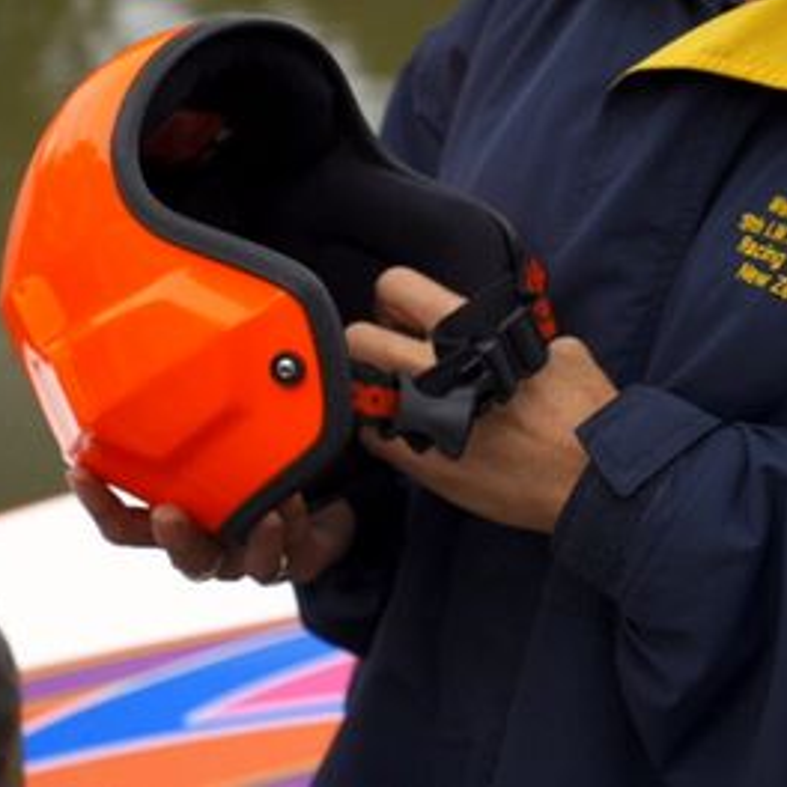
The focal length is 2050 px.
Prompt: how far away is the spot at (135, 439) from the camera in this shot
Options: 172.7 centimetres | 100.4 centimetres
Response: 100.4 centimetres

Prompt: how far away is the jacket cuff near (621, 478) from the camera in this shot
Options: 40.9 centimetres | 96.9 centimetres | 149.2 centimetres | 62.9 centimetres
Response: 96.9 centimetres

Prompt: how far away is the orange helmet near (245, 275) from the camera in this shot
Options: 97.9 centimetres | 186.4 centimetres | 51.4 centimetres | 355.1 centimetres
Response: 97.9 centimetres

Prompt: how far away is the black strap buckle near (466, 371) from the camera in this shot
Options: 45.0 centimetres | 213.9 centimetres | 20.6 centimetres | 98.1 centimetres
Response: 98.1 centimetres

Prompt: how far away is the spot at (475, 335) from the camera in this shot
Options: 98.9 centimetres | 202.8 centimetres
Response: 98.9 centimetres

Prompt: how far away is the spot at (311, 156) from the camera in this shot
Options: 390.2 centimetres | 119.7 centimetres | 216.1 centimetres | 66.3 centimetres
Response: 119.7 centimetres

